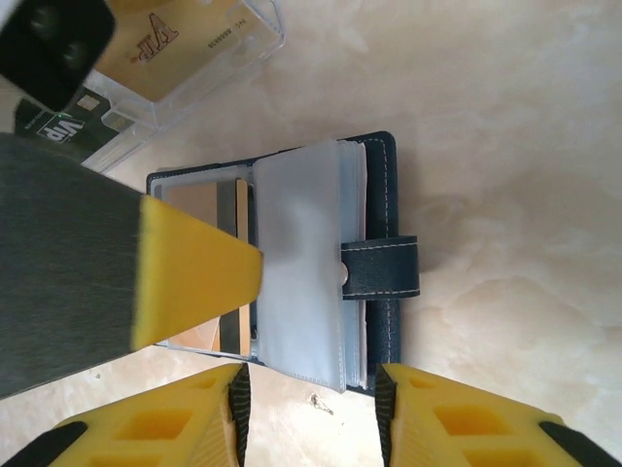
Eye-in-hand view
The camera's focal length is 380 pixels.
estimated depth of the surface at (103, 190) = 84 millimeters.
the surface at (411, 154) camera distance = 156 millimeters.
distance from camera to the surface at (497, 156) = 140 millimeters.
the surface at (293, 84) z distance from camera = 186 millimeters.
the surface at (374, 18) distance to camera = 165 millimeters.
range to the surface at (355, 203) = 142 millimeters.
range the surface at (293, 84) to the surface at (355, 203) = 80 millimeters.
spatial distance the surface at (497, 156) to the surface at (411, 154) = 32 millimeters.
